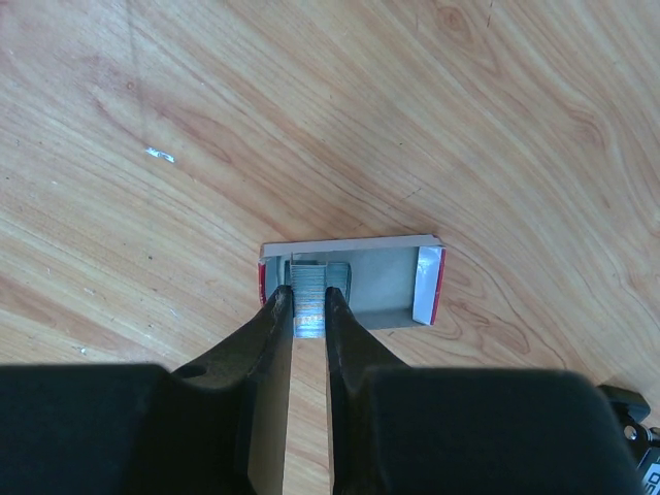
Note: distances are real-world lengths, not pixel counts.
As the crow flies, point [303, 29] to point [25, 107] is 3.5 inches.
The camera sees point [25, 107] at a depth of 4.8 inches.
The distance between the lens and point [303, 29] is 4.6 inches.
